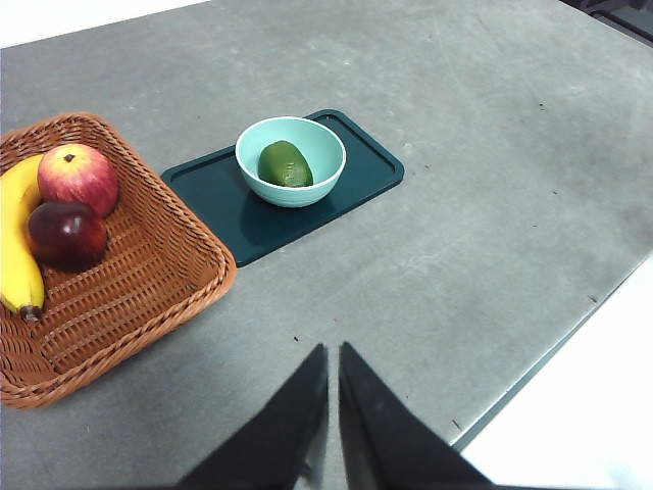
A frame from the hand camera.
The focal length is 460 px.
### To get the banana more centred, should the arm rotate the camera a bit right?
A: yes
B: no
B

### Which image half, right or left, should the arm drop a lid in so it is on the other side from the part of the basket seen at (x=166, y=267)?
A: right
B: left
A

